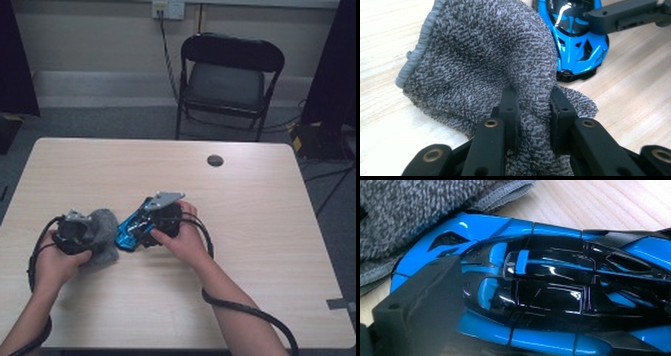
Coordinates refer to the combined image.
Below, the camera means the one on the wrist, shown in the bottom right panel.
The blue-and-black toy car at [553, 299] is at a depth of 9.7 centimetres.
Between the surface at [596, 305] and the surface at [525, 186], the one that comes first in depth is the surface at [596, 305].
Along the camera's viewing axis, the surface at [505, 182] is 14.8 centimetres out.
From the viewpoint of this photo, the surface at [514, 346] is 9.6 centimetres away.
